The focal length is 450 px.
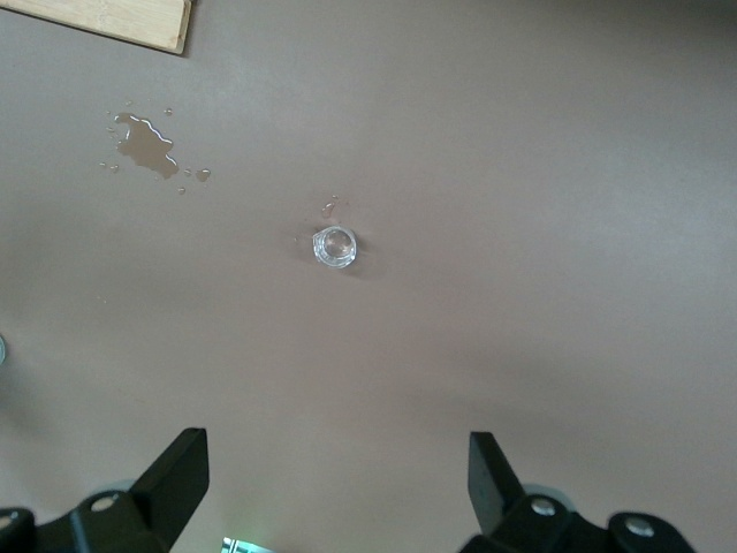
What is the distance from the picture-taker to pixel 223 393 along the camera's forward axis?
24.25 inches

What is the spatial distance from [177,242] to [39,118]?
229 millimetres

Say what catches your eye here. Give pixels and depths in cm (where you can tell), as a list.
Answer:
- glass (335, 247)
- spill (147, 146): 55.9 cm

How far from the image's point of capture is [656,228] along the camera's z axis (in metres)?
0.548

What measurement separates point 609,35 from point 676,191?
0.203m

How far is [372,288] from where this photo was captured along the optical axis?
579mm

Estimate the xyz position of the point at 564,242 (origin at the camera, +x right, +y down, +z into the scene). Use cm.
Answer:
(24.2, -4.5, 55.6)

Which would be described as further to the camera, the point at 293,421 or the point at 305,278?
the point at 293,421

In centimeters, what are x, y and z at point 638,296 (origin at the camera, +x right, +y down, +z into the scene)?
(34.0, 2.3, 56.4)

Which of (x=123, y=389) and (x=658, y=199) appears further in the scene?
(x=123, y=389)

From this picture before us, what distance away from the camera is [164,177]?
0.565 meters

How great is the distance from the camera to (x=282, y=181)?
1.834 feet

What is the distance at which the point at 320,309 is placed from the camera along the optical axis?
587mm

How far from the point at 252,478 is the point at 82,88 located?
56.5cm

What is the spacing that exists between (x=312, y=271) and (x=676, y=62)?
1.635 ft

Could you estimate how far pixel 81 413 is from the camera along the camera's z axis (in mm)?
631

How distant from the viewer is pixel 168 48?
20.49 inches
